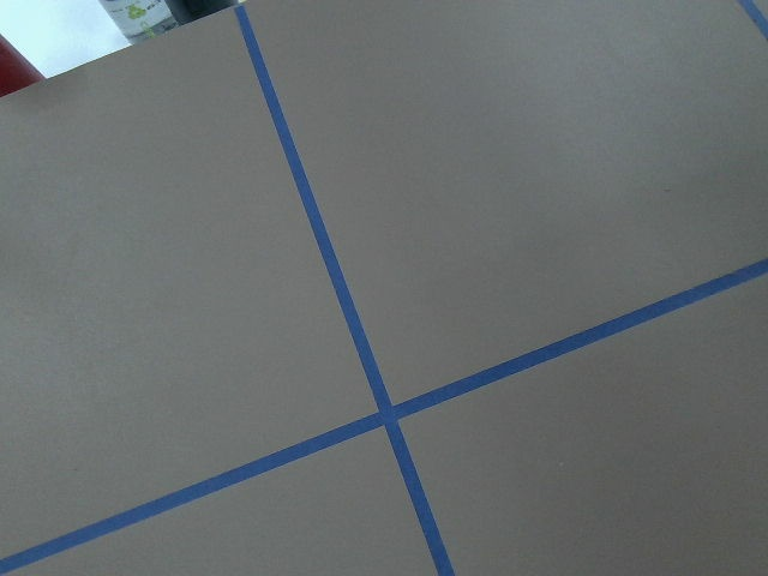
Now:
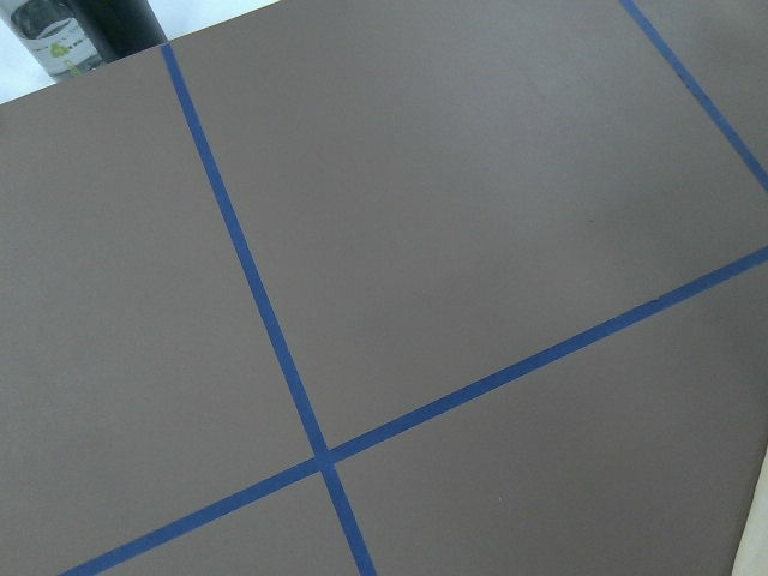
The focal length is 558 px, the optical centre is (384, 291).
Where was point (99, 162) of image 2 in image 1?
[176, 121]
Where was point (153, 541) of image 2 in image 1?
[225, 482]
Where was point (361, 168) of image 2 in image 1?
[431, 131]
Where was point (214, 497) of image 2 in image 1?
[282, 444]
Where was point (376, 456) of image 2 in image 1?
[439, 415]
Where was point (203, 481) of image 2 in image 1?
[272, 429]
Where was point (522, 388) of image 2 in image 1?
[588, 355]
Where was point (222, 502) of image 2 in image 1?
[290, 449]
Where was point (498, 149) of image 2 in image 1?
[572, 114]
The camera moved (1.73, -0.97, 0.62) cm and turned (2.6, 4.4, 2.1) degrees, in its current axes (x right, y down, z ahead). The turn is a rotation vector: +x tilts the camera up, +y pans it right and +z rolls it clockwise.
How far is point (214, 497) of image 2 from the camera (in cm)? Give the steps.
In image 1: (282, 444)
Lens distortion: small
Corrected for the turn = (282, 444) rotated by (-2.6, -4.4, -2.1) degrees = (242, 479)
Disparity in x = 242 − 214 = 28 px
Pixels from centre = 242 − 384 = -142 px
Depth = (focal length × move right − pixels from centre × move ahead) ÷ disparity = (558 × 1.73 − (-142) × 0.62) ÷ 28 = (965.34 − (-88.04)) ÷ 28 = 1053.38 ÷ 28 = 37.6 cm
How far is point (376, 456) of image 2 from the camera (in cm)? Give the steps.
In image 1: (439, 415)
Lens distortion: small
Corrected for the turn = (439, 415) rotated by (-2.6, -4.4, -2.1) degrees = (401, 440)
Disparity in x = 401 − 376 = 25 px
Pixels from centre = 401 − 384 = 17 px
Depth = (focal length × move right − pixels from centre × move ahead) ÷ disparity = (558 × 1.73 − 17 × 0.62) ÷ 25 = (965.34 − 10.54) ÷ 25 = 954.8 ÷ 25 = 38.2 cm
